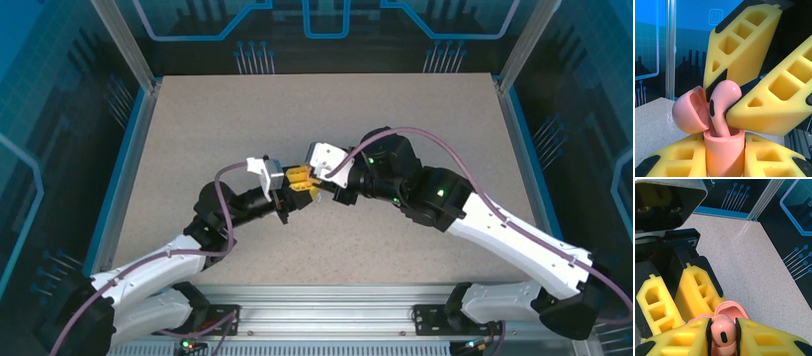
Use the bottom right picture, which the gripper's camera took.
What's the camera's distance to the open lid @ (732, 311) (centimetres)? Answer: 10.3
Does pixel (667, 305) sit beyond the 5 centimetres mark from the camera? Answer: Yes
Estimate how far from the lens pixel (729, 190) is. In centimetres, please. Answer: 70.0
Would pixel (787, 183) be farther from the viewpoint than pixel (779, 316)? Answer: Yes
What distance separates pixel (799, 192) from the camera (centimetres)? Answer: 64.7
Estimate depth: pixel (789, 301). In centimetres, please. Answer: 59.1
